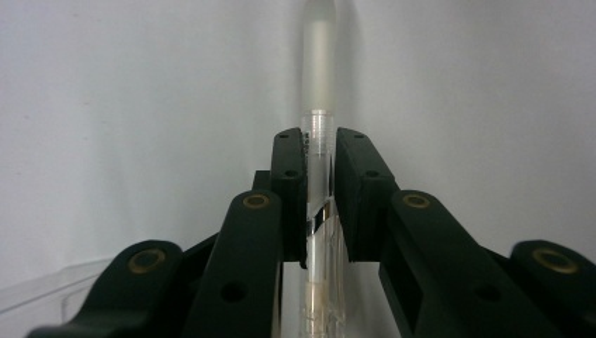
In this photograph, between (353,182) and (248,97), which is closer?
(353,182)

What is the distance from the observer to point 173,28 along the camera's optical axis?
13.4 centimetres

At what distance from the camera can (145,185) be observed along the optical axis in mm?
133

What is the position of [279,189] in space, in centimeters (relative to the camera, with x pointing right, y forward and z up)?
(-0.5, 8.1, -0.5)

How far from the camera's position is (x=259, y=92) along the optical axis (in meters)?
0.128

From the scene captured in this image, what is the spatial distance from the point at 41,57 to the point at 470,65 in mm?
188

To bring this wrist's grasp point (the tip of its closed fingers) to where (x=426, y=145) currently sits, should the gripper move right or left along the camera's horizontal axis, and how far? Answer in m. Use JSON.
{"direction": "right", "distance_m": 0.040}

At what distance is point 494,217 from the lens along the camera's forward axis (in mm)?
115

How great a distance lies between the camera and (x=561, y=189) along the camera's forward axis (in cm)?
11.3

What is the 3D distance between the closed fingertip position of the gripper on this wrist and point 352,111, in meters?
0.030

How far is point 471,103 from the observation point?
0.385ft

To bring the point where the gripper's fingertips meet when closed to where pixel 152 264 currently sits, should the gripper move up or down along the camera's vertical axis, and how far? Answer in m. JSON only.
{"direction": "down", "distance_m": 0.017}

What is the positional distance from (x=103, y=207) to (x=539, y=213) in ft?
0.587

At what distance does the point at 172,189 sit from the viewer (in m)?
0.132

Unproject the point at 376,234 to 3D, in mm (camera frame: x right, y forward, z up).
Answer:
(21, 82, -18)

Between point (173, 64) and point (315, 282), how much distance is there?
4.25 inches

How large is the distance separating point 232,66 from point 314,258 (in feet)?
0.282

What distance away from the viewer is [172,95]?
0.436 feet

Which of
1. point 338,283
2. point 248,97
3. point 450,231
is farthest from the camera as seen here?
point 248,97

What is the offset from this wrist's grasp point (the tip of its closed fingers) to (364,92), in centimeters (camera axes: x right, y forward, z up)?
(1.7, 1.1, 3.3)

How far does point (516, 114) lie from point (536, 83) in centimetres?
1.4

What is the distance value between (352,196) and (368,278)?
0.047 metres

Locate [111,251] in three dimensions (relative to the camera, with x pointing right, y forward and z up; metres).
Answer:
(-0.083, 0.134, -0.036)

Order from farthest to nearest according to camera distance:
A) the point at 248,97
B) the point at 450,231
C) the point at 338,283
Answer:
1. the point at 248,97
2. the point at 338,283
3. the point at 450,231

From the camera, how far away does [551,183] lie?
0.113 meters

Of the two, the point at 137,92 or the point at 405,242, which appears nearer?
the point at 405,242

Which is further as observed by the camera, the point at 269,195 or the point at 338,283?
the point at 338,283
